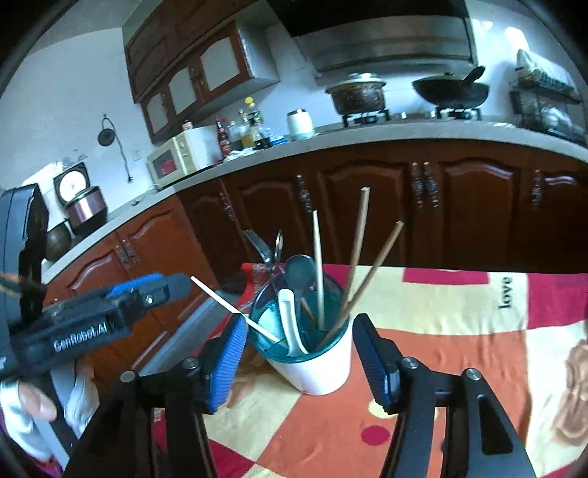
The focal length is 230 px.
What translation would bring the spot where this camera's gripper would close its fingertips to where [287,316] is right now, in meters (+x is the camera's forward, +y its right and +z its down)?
(0.081, -0.009, 0.015)

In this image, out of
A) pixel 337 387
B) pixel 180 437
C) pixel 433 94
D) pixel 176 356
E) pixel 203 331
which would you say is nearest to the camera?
pixel 180 437

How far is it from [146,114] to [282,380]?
1.976 metres

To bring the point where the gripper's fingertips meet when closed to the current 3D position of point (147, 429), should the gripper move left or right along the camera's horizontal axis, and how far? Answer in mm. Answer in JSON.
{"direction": "left", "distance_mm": 55}

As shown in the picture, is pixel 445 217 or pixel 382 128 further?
pixel 445 217

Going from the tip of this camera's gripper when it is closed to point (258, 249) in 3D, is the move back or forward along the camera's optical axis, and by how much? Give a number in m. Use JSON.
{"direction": "forward", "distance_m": 0.147}

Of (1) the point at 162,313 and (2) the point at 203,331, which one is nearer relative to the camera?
(1) the point at 162,313

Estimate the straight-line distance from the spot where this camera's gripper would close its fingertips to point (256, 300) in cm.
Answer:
16.1

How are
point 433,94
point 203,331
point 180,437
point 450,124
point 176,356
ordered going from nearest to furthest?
1. point 180,437
2. point 450,124
3. point 433,94
4. point 176,356
5. point 203,331

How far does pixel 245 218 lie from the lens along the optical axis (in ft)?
3.291

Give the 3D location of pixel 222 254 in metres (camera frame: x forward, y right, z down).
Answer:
(1.237, -0.415, -0.034)

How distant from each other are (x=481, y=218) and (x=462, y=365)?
552mm

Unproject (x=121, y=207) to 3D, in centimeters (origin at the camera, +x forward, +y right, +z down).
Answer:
(120.7, -122.3, -37.2)

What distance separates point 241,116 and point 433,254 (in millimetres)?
1165

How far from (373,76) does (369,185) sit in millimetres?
450

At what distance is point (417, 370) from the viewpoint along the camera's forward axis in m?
0.070

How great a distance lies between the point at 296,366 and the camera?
0.214 m

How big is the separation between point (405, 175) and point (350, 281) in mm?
556

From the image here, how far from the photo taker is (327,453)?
0.647ft

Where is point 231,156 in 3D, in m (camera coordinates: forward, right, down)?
(0.942, -0.299, -0.484)

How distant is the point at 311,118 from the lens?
43.48 inches

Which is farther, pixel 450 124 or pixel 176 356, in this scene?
pixel 176 356

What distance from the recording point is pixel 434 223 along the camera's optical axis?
638mm

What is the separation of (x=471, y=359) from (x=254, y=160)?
2.853 feet

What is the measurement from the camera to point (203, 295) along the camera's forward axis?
134.6 centimetres

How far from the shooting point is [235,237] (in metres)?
1.101

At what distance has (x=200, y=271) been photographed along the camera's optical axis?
1.306m
